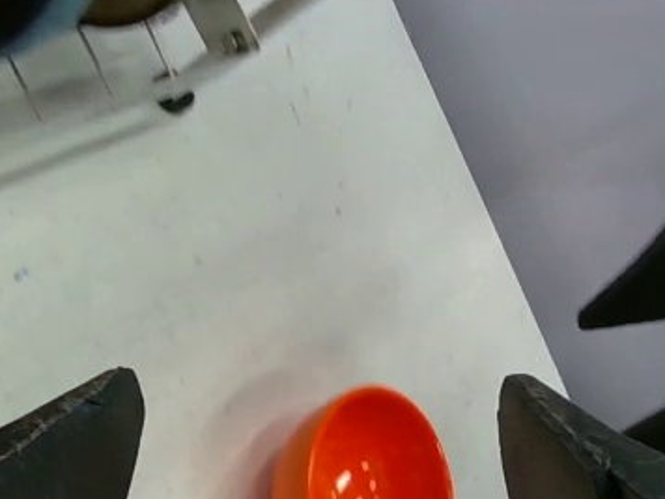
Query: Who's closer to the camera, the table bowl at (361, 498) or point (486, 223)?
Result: The table bowl at (361, 498)
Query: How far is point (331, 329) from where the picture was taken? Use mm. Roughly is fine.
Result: ~448 millimetres
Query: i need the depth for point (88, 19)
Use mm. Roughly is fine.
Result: ~308 millimetres
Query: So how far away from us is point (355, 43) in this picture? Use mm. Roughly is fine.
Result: ~563 millimetres
